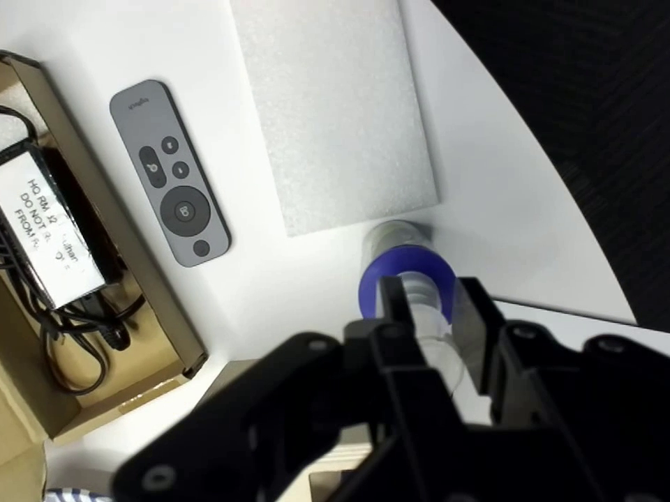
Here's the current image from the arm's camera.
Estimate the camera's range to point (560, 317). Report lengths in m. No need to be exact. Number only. 0.39
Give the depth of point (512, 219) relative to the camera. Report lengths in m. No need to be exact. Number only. 0.38
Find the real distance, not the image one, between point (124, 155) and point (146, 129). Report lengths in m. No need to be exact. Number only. 0.03
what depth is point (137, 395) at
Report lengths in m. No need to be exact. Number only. 0.38
